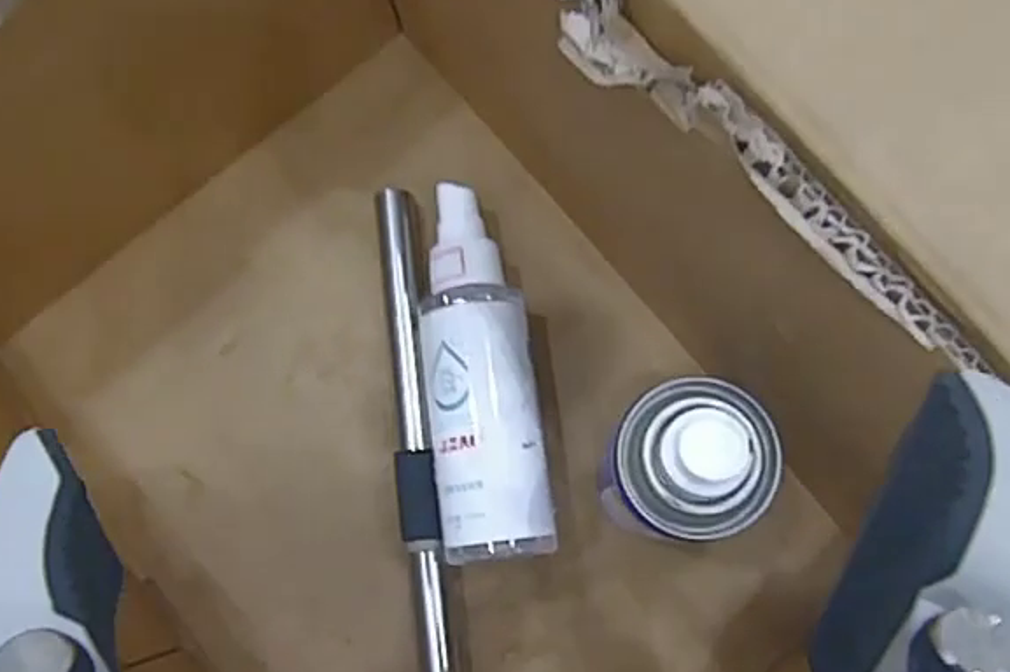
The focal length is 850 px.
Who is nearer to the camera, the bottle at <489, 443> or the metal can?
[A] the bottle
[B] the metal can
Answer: [B] the metal can
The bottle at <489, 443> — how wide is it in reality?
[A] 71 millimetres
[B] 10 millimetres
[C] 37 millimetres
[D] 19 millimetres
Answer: [C] 37 millimetres
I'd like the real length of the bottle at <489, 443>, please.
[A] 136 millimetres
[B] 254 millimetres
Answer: [A] 136 millimetres
